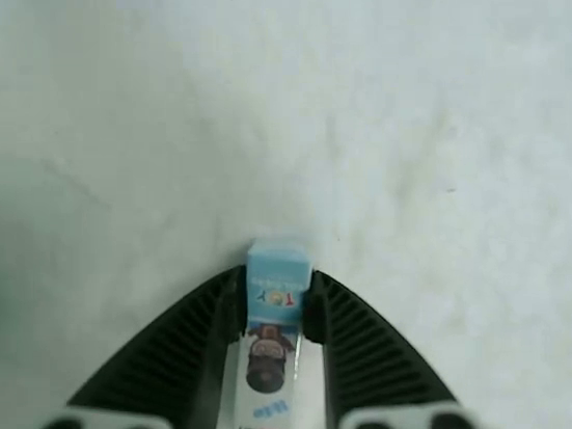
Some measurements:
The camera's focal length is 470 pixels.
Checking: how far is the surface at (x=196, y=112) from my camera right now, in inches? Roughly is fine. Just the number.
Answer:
5
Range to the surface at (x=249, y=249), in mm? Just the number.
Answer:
129
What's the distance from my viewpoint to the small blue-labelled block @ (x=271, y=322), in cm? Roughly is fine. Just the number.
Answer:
13
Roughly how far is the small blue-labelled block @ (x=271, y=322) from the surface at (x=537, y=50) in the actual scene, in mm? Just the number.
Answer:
99
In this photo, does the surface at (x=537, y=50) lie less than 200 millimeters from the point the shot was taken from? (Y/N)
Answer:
Y.
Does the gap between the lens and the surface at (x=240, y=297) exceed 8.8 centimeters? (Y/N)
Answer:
Y.
